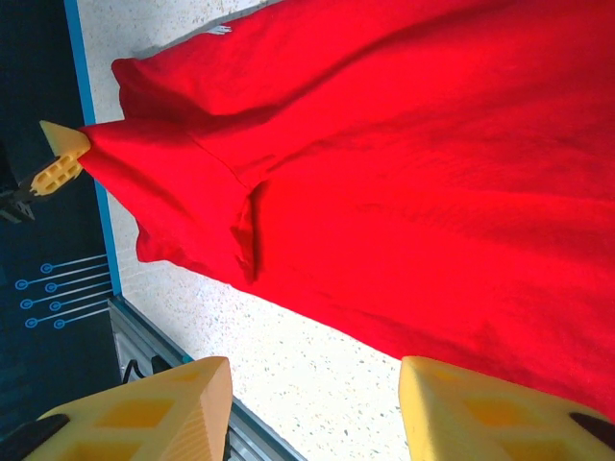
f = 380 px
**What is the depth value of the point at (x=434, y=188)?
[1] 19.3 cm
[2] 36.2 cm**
[1]

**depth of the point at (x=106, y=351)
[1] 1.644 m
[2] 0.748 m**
[2]

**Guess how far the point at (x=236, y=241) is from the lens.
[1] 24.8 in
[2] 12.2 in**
[2]

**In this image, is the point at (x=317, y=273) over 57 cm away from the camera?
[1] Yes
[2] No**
[2]

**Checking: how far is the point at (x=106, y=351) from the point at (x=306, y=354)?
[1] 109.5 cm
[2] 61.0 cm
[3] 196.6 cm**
[2]

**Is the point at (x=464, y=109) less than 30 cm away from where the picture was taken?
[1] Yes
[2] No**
[1]

